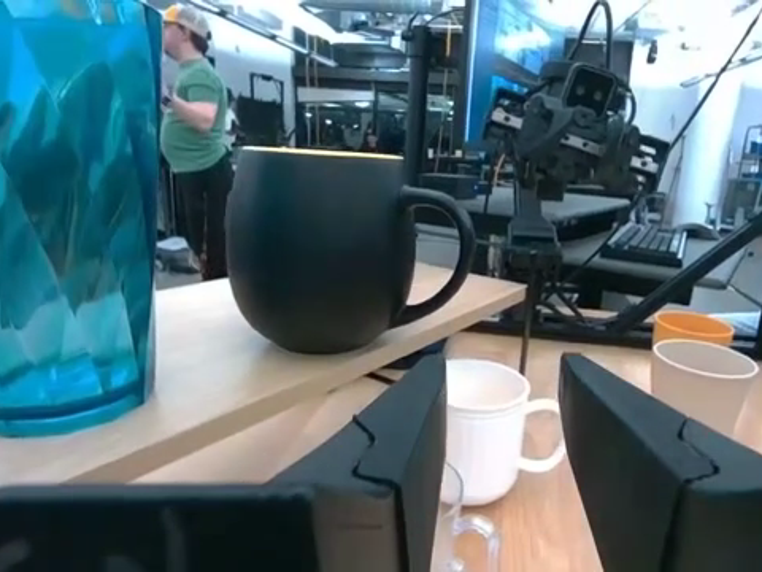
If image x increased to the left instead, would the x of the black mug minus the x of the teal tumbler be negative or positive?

negative

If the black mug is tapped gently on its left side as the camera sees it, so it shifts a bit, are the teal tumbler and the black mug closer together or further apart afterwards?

further apart

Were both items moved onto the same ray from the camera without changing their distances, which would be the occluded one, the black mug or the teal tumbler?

the black mug

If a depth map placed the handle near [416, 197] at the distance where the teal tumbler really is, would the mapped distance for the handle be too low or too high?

too low

